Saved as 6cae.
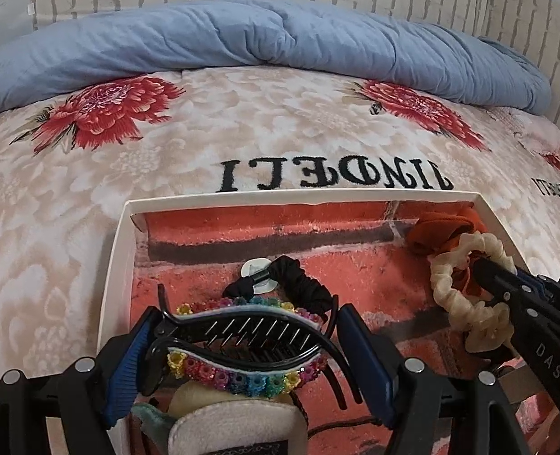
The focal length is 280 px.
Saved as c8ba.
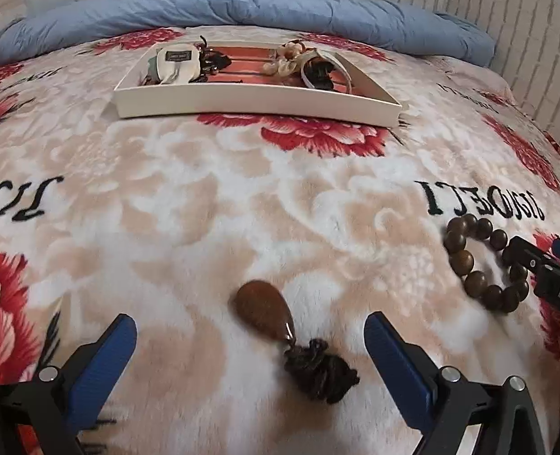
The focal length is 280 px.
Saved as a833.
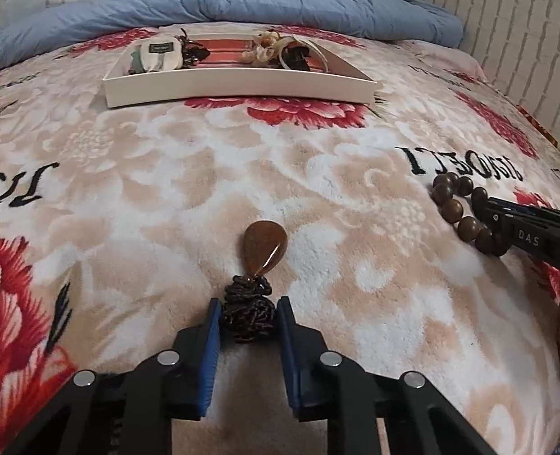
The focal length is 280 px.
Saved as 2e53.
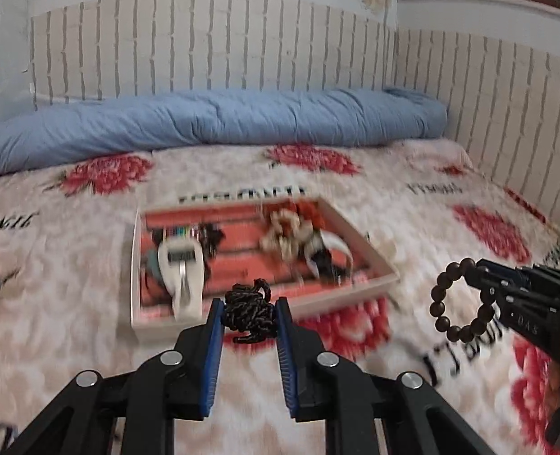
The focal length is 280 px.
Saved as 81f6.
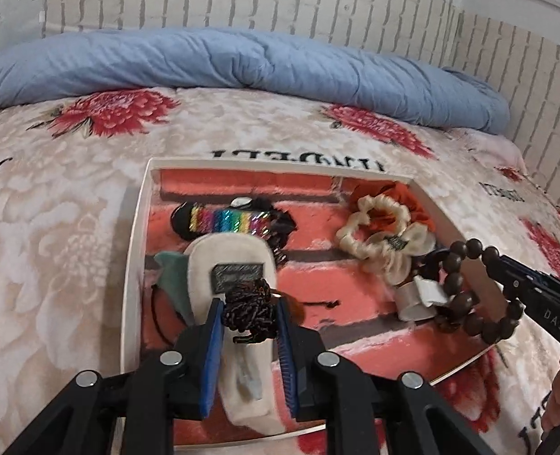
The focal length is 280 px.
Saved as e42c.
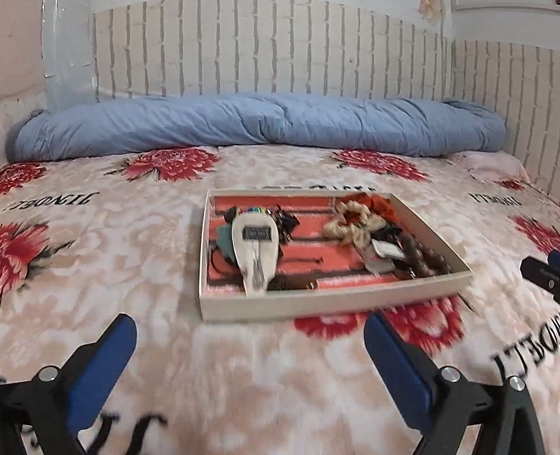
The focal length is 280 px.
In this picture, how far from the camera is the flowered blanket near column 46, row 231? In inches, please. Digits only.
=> 13.3
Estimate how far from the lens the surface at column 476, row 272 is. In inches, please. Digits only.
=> 13.6
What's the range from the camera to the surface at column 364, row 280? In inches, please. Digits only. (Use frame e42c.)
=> 12.4
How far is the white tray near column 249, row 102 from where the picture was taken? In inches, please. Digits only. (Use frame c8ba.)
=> 10.5
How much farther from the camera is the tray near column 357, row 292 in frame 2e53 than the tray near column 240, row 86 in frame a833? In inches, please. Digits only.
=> 1.7
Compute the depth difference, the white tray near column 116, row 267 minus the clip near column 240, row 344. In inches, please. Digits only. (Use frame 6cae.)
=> 1.4
